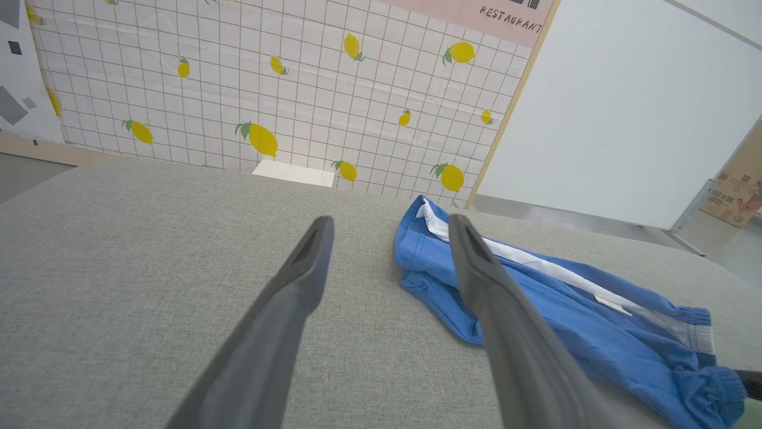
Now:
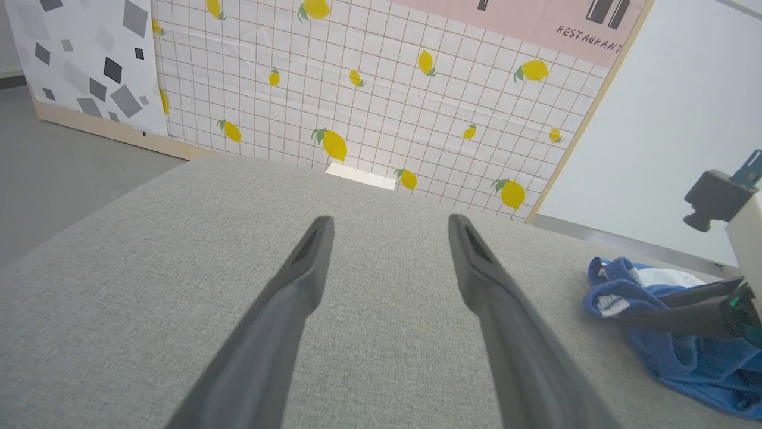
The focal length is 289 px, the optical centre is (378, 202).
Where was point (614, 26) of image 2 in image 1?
[533, 6]
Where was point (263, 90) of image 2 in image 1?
[172, 83]
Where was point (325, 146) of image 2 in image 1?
[253, 142]
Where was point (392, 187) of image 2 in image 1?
[331, 180]
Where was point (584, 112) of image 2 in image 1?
[511, 92]
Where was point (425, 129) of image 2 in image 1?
[359, 117]
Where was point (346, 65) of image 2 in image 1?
[265, 51]
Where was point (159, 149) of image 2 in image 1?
[56, 159]
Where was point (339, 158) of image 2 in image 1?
[269, 153]
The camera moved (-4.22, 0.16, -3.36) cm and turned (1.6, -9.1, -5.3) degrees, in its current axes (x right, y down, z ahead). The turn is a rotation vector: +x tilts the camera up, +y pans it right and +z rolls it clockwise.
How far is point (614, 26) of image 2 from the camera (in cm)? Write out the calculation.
Match in image 1: (533, 6)
Lens distortion: too large to triangulate
Estimated depth ≈ 67.6 cm
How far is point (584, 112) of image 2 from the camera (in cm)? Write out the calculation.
Match in image 1: (511, 92)
Lens distortion: small
With the camera's turn undone = (511, 92) rotated by (-1.6, 9.1, 5.3) degrees = (580, 107)
Disparity in y = 107 − 112 = -5 px, too small to triangulate
Estimated depth ≈ 77.9 cm
